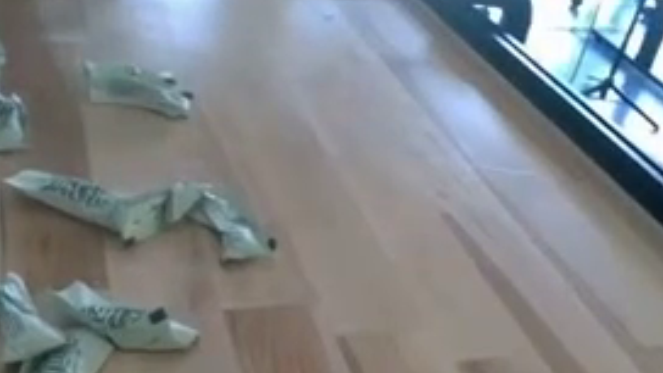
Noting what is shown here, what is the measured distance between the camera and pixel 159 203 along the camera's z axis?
377 millimetres

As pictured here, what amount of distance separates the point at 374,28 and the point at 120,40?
216 mm

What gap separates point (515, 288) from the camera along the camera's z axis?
0.387 meters

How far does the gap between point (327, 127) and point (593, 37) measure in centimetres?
303.3

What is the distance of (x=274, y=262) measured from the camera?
37.0cm

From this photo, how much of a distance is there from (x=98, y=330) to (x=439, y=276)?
166 millimetres

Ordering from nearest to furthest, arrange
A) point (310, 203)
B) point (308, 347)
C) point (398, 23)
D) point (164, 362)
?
point (164, 362)
point (308, 347)
point (310, 203)
point (398, 23)

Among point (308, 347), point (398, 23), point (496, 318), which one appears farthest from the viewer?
point (398, 23)

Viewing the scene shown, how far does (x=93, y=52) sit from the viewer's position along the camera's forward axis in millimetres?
532

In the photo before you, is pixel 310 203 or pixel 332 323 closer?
pixel 332 323

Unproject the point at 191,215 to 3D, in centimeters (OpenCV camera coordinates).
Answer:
(-6.9, 1.5, 38.8)

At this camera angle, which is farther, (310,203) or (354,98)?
(354,98)

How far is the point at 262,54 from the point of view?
0.582 m

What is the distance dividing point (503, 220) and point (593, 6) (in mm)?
3278

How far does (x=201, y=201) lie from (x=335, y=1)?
0.372m

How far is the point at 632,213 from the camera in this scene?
47.9 cm

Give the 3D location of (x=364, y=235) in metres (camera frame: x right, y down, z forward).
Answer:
(0.017, 0.026, 0.403)

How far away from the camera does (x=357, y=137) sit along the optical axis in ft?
1.628

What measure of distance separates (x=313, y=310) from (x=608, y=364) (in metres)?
0.136

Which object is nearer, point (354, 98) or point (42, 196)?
point (42, 196)

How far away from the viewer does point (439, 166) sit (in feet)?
1.591

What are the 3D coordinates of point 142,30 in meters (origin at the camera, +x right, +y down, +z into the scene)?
(-0.134, -0.108, 0.576)

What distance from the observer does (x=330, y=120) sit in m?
0.510
